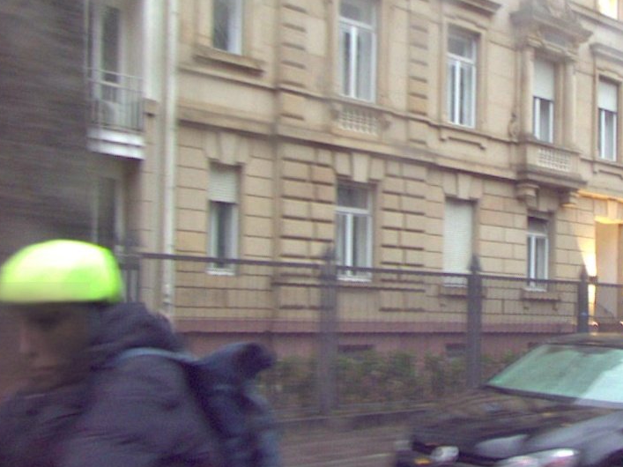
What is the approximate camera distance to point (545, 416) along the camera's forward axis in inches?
227

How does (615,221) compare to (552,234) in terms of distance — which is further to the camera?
(615,221)

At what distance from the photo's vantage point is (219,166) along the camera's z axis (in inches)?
661

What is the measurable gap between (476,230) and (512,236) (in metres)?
1.14

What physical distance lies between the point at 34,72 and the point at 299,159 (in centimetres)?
1359

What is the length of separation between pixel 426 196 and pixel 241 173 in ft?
14.9

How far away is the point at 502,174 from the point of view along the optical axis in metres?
21.1

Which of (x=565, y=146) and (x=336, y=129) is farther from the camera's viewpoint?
(x=565, y=146)

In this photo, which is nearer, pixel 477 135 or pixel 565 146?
pixel 477 135

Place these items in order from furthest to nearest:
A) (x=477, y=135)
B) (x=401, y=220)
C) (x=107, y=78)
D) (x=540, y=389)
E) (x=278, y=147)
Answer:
(x=477, y=135) > (x=401, y=220) > (x=278, y=147) > (x=540, y=389) > (x=107, y=78)

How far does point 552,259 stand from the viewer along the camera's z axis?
22458 millimetres

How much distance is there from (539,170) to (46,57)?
18563mm

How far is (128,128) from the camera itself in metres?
15.6

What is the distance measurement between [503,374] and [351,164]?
11259mm

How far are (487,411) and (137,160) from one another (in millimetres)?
11035

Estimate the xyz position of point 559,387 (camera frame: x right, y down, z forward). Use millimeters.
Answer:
(1953, 1159, 6649)

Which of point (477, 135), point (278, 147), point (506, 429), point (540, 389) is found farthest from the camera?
point (477, 135)

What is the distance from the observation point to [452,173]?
20.1m

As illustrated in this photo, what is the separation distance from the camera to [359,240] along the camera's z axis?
1895 centimetres

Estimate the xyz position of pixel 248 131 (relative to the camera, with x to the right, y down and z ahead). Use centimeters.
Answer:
(-115, -182, 1695)

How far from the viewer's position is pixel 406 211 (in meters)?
19.0

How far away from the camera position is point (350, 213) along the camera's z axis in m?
18.4

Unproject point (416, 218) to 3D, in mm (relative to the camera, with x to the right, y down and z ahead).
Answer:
(2316, -321, 19105)
